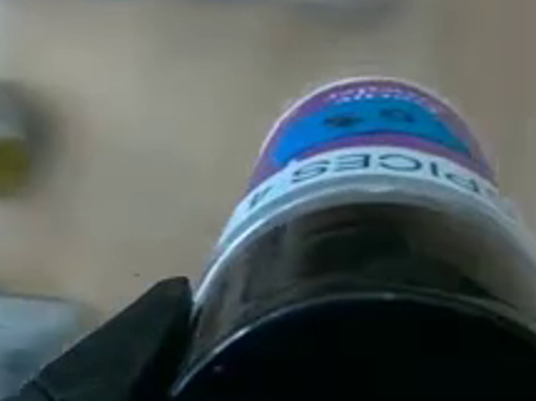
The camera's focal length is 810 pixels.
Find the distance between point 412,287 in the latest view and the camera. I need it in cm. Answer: 7.0
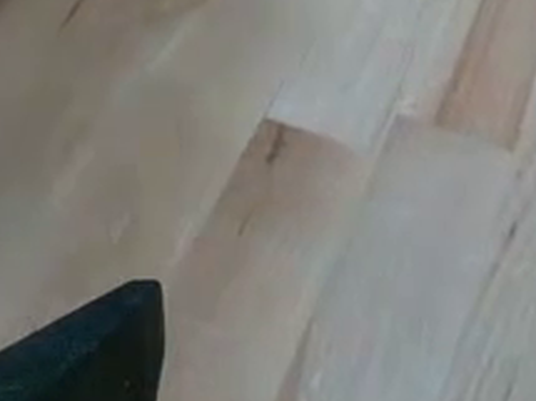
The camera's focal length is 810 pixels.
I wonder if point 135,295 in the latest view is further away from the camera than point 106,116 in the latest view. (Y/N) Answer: N
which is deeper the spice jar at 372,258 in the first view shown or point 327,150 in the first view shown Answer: point 327,150 in the first view shown
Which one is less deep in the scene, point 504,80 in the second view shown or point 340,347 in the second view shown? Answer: point 340,347 in the second view shown
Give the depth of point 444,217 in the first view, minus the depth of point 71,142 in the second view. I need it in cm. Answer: -19.8
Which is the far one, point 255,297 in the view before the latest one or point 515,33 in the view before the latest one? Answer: point 515,33 in the view before the latest one
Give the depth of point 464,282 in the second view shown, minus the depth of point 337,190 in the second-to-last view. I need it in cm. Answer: 16.4
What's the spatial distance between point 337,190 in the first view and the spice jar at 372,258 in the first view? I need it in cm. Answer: 1.6
